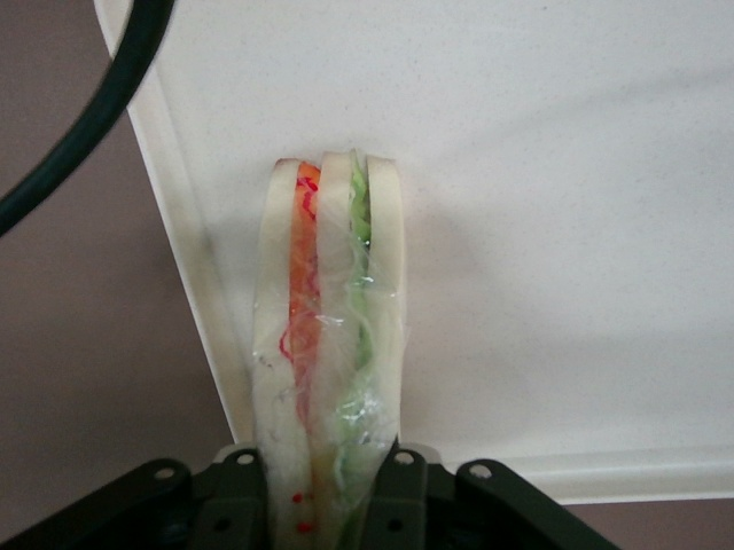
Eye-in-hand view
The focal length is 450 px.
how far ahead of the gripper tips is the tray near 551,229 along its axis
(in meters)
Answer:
The tray near 551,229 is 0.024 meters ahead.
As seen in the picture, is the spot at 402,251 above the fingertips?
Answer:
Yes.
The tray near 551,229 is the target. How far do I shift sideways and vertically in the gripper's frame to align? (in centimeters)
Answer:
The in-plane displacement from the gripper axis to the tray near 551,229 amounts to 8.4 centimeters right and 7.0 centimeters up.
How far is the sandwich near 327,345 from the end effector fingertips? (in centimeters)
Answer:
6.4 centimeters from the fingertips.
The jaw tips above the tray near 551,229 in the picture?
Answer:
No.
